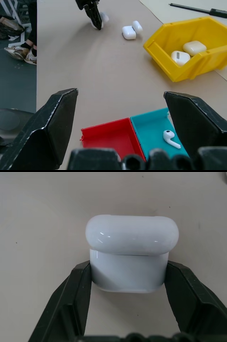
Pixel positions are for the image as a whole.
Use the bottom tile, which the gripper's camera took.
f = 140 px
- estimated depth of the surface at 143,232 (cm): 7.0
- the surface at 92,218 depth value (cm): 7.6
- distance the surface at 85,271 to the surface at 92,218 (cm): 3.0
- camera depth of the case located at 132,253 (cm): 7.7
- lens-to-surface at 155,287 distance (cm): 8.6
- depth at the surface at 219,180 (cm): 9.7
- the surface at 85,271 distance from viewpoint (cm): 8.0
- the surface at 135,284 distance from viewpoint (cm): 8.5
